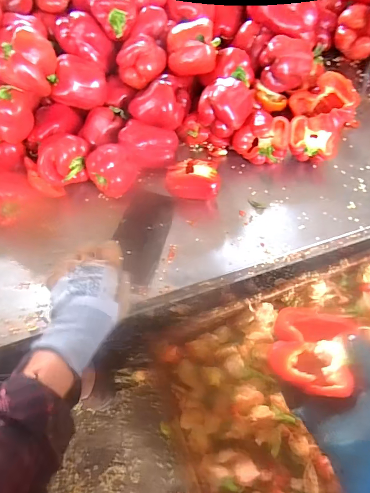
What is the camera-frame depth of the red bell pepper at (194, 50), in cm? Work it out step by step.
Opposite edges: (193, 20), (193, 76)
True size across the line of sight: about 9.7 cm
Size in pixels = 76 - 20 = 56 px
Focal length: about 350 px
Depth = focal length * true size / size in pixels = 350 * 9.7 / 56 = 60.6 cm
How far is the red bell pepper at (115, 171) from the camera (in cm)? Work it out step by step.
Opposite edges: (96, 148), (129, 190)
True size across the line of sight: about 9.0 cm
Size in pixels = sqrt((129 - 96)^2 + (190 - 148)^2) = 53 px
Depth = focal length * true size / size in pixels = 350 * 9.0 / 53 = 59.4 cm
